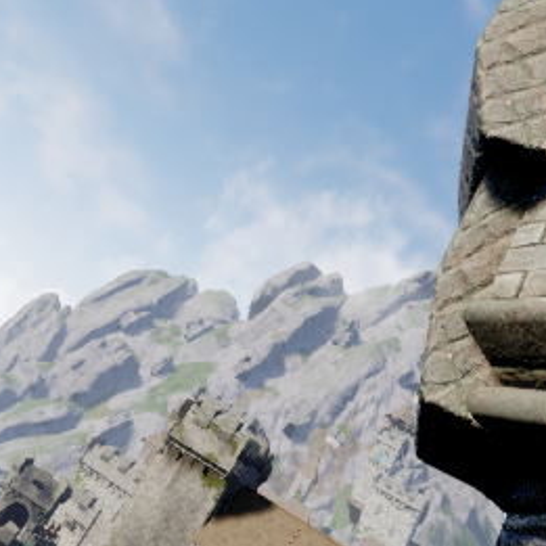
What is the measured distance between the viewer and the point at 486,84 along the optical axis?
354 centimetres

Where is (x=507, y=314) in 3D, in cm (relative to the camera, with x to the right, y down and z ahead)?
(99, 15, 297)

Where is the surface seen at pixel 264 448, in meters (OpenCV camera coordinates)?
(-0.88, 13.60, 55.91)

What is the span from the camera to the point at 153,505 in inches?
2115

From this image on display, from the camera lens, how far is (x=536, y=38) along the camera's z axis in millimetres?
3654

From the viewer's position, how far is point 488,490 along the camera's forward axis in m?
3.58

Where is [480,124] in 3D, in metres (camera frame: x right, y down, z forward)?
(1.06, -0.79, 3.46)

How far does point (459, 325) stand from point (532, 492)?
2.49 feet

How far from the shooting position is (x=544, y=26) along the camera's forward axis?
12.1 ft

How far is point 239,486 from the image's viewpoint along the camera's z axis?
55.4 m

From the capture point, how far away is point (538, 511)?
299 cm

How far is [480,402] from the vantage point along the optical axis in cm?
295

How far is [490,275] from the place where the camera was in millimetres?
3282
